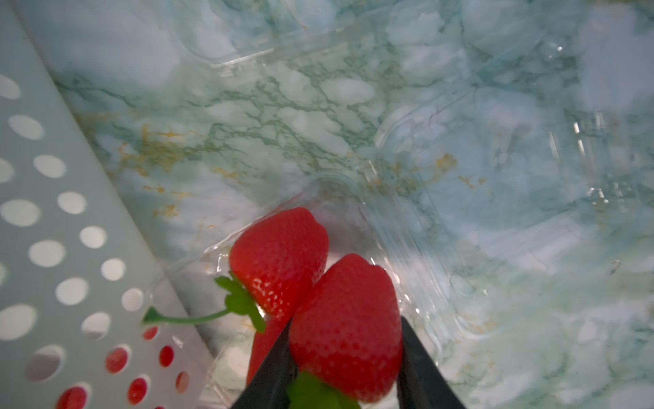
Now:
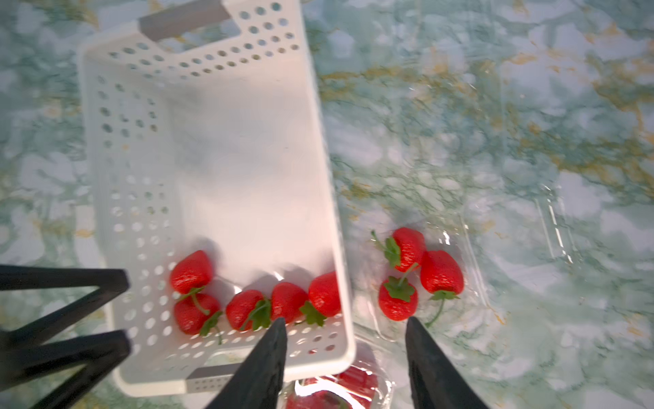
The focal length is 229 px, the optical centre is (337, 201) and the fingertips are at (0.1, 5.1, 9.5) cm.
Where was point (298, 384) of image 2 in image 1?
out of view
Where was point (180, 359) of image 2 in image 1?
out of view
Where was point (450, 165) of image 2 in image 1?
[345, 43]
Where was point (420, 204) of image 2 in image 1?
[299, 152]
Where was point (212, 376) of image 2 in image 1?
out of view
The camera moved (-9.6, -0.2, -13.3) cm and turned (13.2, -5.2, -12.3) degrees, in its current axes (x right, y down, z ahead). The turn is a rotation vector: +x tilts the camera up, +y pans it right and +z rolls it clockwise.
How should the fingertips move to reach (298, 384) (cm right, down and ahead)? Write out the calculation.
Match in image 1: out of view, so can't triangulate
Depth by eye ≈ 24.6 cm
Right of the camera ≈ -4.2 cm
Down from the camera ≈ 18.5 cm
Offset = (right, down, depth) - fingertips = (-4.2, 18.5, 24.6) - (0.1, 5.1, 9.5) = (-4.3, 13.4, 15.1) cm
Between the fingers? no
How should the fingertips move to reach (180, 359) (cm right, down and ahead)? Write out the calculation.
Match in image 1: out of view, so can't triangulate
Depth by eye ≈ 21.3 cm
Right of the camera ≈ -14.7 cm
Down from the camera ≈ 13.8 cm
Offset = (right, down, depth) - fingertips = (-14.7, 13.8, 21.3) - (0.1, 5.1, 9.5) = (-14.8, 8.7, 11.8) cm
Between the fingers? no
